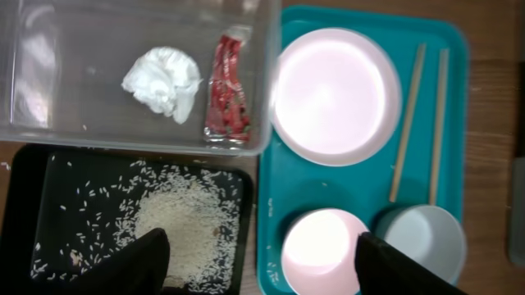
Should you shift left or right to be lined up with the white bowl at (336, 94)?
right
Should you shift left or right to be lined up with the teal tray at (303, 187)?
right
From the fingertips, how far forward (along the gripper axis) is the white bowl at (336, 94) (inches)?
11.7 in
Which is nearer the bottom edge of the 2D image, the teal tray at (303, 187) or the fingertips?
the fingertips
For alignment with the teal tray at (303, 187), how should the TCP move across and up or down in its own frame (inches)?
right by 2.2 in, down by 5.5 in
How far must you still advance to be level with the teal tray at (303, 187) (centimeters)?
23.8 cm
